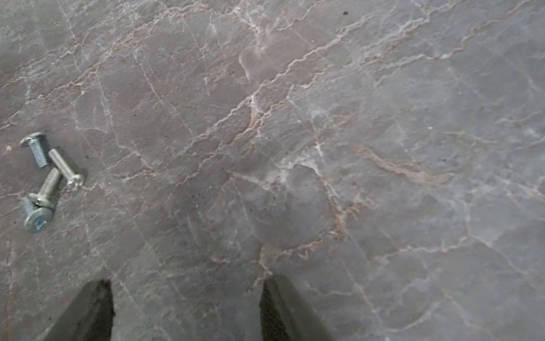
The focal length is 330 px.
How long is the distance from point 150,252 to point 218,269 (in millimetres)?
28

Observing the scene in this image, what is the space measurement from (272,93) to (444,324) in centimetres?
9.2

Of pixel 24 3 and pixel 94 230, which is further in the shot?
pixel 24 3

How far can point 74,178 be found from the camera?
0.134 m

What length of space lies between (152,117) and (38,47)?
0.267ft

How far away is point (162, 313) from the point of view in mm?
127

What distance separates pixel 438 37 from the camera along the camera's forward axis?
150 mm

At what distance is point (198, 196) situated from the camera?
13.6cm

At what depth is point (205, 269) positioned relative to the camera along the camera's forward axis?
131 mm

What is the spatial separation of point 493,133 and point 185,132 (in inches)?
4.49

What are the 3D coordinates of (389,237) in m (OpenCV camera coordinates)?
(0.038, 0.020, 0.135)

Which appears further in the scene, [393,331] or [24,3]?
[24,3]

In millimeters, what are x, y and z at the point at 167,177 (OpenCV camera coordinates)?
(-45, 3, 137)

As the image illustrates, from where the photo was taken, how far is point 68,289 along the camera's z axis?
12.7cm

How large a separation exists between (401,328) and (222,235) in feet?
0.208

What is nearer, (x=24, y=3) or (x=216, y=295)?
(x=216, y=295)

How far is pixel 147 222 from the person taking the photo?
133 mm

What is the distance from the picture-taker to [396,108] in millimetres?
144

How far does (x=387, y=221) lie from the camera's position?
136 mm

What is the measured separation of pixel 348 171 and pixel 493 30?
7.8 centimetres

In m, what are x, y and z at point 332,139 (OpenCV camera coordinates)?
(0.022, -0.012, 0.141)
